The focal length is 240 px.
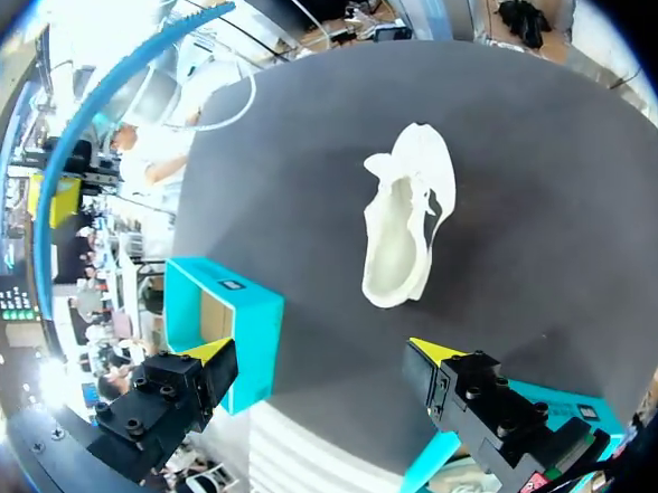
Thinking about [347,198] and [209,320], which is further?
[209,320]

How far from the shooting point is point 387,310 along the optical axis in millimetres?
390

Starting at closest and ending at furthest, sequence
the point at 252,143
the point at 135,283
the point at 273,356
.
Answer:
the point at 273,356 < the point at 252,143 < the point at 135,283

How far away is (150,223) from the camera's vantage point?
6.237 ft

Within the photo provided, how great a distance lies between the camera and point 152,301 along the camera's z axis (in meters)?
2.050

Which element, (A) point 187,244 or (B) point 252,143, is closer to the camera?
(B) point 252,143

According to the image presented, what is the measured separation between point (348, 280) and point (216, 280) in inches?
12.09

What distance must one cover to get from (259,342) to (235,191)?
0.405 m

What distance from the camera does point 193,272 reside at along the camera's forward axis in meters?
0.517

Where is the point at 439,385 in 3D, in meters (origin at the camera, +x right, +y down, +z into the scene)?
(0.042, 0.051, 0.070)

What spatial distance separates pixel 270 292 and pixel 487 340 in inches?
17.80

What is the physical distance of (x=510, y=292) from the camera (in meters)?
0.284

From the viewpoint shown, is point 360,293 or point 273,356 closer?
point 360,293

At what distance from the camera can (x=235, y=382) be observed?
16.32 inches

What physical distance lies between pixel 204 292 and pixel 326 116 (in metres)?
0.630

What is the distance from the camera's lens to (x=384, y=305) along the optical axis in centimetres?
28.5

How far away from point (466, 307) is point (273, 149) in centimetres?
53.7

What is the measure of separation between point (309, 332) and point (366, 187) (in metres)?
0.313

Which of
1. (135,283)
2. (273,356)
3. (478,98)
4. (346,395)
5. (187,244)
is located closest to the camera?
(478,98)

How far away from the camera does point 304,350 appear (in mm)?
478

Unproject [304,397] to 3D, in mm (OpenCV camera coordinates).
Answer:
(-55, 355, 475)

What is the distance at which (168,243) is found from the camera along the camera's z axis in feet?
6.933

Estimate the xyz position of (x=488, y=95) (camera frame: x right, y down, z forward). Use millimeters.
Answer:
(293, -278, 293)
